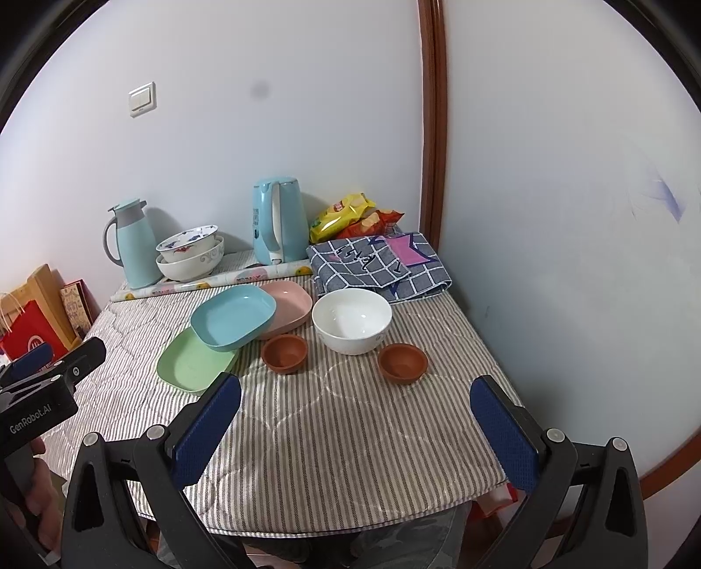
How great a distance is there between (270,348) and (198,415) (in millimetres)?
339

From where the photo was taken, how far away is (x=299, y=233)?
2.024 feet

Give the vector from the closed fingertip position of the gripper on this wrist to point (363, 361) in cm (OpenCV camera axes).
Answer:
(1.0, 6.0, 28.0)

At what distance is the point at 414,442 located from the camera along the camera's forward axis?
0.981ft

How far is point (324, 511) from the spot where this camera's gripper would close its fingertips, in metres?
0.225

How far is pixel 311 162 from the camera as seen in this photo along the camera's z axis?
655 mm

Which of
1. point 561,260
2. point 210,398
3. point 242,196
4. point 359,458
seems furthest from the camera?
point 242,196

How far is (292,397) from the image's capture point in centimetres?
35.2

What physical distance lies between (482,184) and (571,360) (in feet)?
1.361

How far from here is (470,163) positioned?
549mm

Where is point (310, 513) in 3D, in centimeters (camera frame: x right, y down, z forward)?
(-5.0, 23.7, 22.5)

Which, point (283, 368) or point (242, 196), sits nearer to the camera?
point (283, 368)

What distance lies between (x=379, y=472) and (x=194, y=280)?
0.577 meters

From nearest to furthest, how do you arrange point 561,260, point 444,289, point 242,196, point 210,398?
point 210,398 → point 561,260 → point 444,289 → point 242,196

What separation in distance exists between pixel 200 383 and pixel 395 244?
47.6 cm

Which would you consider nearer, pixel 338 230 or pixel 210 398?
pixel 210 398

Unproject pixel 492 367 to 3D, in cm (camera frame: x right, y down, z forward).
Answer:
(22.2, 11.2, 39.0)

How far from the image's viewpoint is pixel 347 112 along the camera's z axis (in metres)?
0.590

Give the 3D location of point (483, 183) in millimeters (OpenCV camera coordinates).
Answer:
(286, -259, 520)

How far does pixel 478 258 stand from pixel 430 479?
1.683ft

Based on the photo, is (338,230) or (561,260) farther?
(338,230)

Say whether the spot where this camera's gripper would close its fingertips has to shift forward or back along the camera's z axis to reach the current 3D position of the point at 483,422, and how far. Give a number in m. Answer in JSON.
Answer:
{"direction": "back", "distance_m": 0.039}

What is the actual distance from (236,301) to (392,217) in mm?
404

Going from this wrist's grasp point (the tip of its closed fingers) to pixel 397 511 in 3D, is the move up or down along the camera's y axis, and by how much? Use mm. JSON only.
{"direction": "down", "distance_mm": 199}

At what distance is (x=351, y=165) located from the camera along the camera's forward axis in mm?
680

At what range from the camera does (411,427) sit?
0.315 metres

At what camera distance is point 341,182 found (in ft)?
2.308
